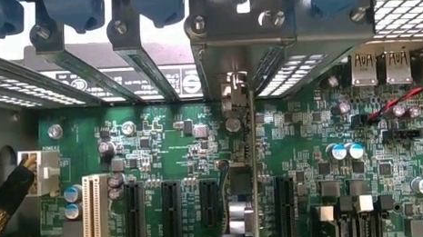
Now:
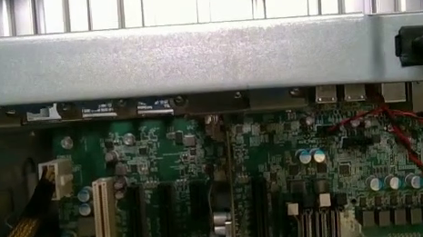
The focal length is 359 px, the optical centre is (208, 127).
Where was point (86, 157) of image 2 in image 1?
[78, 149]
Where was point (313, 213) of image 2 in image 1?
[350, 221]
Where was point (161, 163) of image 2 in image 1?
[166, 158]
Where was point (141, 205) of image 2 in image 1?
[140, 209]
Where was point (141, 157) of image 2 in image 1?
[142, 150]
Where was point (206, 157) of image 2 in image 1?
[220, 152]
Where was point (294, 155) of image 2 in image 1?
[324, 151]
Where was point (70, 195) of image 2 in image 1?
[55, 194]
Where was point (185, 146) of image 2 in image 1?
[194, 138]
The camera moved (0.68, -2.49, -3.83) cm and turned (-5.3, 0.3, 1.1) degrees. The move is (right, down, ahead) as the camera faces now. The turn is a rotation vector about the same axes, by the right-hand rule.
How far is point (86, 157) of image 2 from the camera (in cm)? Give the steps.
Match in image 1: (78, 149)
Lens distortion: small
With the camera's turn undone = (78, 149) rotated by (5.3, -0.3, -1.1) degrees = (76, 118)
Parallax in y = 118 - 157 = -39 px
Pixels from centre = 118 - 127 = -9 px
Depth = (focal length * move down - pixels from centre * move ahead) / parallax = (359 * (-2.49) - (-9) * (-3.83)) / (-39) = (-893.91 - 34.47) / (-39) = -928.38 / (-39) = 23.8 cm
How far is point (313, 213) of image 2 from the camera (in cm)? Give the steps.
Match in image 1: (350, 221)
Lens distortion: small
With the camera's turn undone = (350, 221) rotated by (5.3, -0.3, -1.1) degrees = (347, 183)
Parallax in x = 347 - 313 = 34 px
Pixels from centre = 347 - 208 = 139 px
Depth = (focal length * move right - pixels from centre * move ahead) / parallax = (359 * 0.68 - 139 * (-3.83)) / 34 = (244.12 - (-532.37)) / 34 = 776.49 / 34 = 22.8 cm
